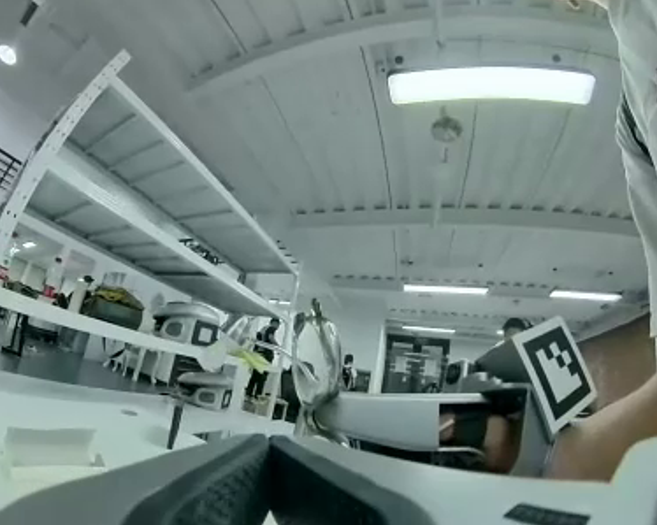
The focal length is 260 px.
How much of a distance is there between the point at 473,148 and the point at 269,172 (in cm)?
189.8

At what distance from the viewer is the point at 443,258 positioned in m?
3.869

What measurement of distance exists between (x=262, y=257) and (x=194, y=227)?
0.579 m

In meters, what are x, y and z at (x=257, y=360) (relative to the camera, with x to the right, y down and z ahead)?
(-0.449, 0.639, 1.591)

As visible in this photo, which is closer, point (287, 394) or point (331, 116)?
point (331, 116)

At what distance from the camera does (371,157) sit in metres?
2.377

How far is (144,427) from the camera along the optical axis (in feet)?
1.739

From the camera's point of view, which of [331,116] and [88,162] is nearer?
[88,162]

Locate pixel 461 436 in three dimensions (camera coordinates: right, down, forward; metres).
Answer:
(0.082, 0.096, 0.132)

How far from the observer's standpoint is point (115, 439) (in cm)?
38.5

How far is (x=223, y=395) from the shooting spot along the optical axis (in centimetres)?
156.2

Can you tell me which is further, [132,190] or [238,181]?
[238,181]

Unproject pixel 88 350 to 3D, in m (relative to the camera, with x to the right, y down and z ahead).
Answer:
(-4.222, 1.487, 3.324)

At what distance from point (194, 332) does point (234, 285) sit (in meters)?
0.350

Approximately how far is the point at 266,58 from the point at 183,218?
1147 millimetres

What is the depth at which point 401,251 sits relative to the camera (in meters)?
3.873

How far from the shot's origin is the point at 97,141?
0.936m

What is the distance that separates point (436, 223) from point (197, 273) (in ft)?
7.555

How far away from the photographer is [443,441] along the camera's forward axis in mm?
132

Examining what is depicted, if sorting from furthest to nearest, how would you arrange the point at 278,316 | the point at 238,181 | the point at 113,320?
1. the point at 238,181
2. the point at 278,316
3. the point at 113,320

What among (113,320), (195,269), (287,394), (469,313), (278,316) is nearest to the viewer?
(113,320)

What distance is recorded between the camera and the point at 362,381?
191.19 inches

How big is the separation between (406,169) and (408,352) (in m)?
4.522
